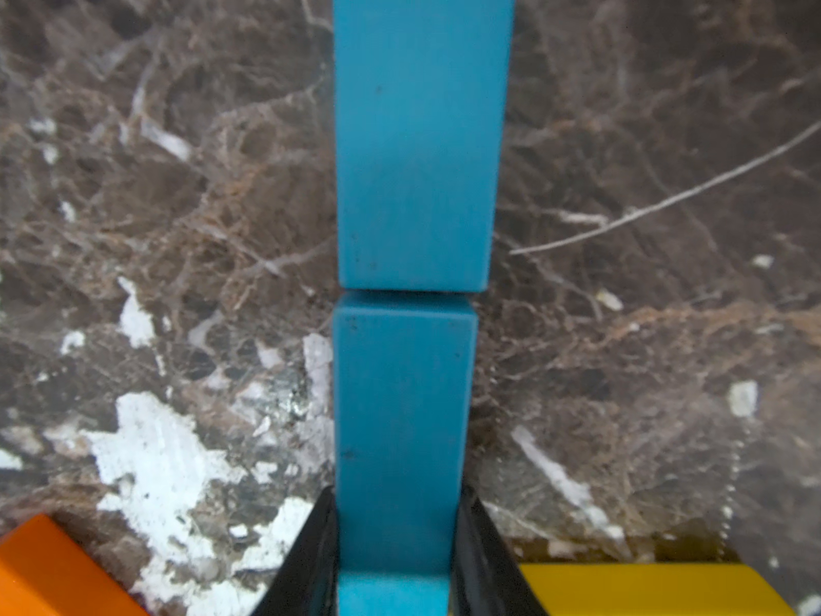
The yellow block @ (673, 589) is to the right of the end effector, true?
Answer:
Yes
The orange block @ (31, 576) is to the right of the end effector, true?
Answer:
No
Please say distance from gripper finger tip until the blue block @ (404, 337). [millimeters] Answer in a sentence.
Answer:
Distance from the claw tips to the blue block @ (404, 337) is estimated at 53 mm.
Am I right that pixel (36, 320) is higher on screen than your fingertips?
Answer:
Yes.
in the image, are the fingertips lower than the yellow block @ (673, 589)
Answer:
No.
